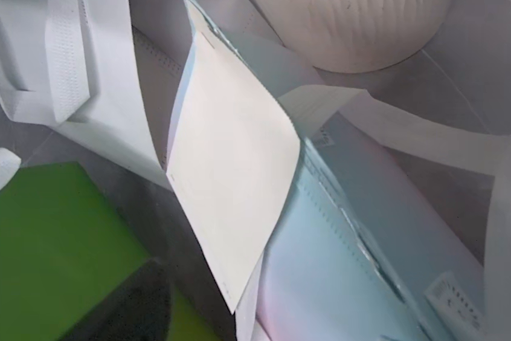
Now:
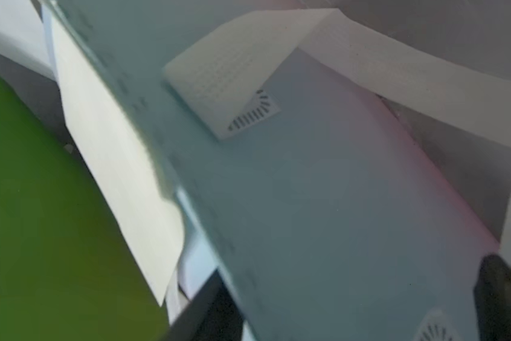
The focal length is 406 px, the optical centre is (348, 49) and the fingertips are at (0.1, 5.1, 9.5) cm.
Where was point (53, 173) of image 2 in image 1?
[117, 248]
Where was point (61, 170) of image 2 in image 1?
[124, 242]
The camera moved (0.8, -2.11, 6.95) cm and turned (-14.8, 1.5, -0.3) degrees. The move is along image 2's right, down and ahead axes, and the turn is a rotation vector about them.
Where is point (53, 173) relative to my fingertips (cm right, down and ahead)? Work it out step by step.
Match in image 1: (117, 248)
Lens distortion: small
Without the rotation = (117, 248) rotated by (14.8, -1.5, 0.3) degrees = (122, 131)
Shift in x = 122 - 53 = 69 px
Pixels from centre = 122 - 348 = -226 px
Depth = (focal length * move right - pixels from centre * move ahead) / shift = (406 * 0.8 - (-226) * 6.95) / 69 = (324.8 - (-1570.7)) / 69 = 1895.5 / 69 = 27.5 cm
Right of the camera ~ -20.1 cm
Down from the camera ~ 7.9 cm
Offset = (right, down, depth) - fingertips = (-20.1, 7.9, 27.5) - (0.1, 5.1, 9.5) = (-20.2, 2.8, 18.0) cm
Would the fingertips close on that exact spot? no
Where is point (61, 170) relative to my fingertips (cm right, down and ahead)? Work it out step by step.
Match in image 1: (124, 242)
Lens distortion: small
Without the rotation = (124, 242) rotated by (14.8, -1.5, 0.3) degrees = (128, 126)
Shift in x = 128 - 61 = 67 px
Pixels from centre = 128 - 348 = -220 px
Depth = (focal length * move right - pixels from centre * move ahead) / shift = (406 * 0.8 - (-220) * 6.95) / 67 = (324.8 - (-1529)) / 67 = 1853.8 / 67 = 27.7 cm
Right of the camera ~ -19.7 cm
Down from the camera ~ 7.8 cm
Offset = (right, down, depth) - fingertips = (-19.7, 7.8, 27.7) - (0.1, 5.1, 9.5) = (-19.8, 2.7, 18.2) cm
Would the fingertips close on that exact spot? no
